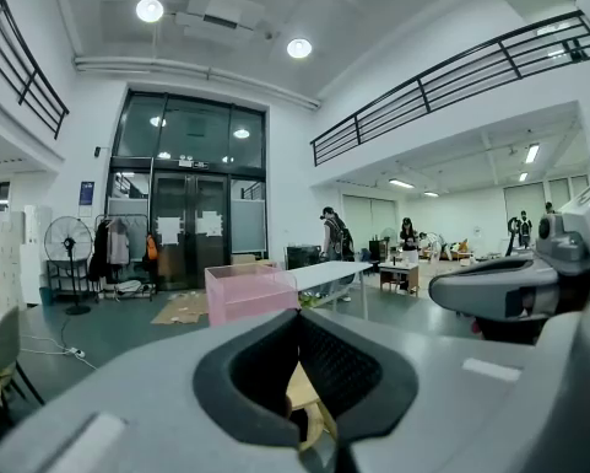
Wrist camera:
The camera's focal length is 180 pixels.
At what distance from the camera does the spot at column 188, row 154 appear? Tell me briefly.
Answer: Estimated at 3.44 m.
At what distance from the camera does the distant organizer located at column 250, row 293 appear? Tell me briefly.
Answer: Estimated at 0.76 m.
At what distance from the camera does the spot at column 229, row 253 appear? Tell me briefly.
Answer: Estimated at 3.92 m.
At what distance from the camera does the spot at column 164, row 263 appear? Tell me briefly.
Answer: Estimated at 3.23 m.
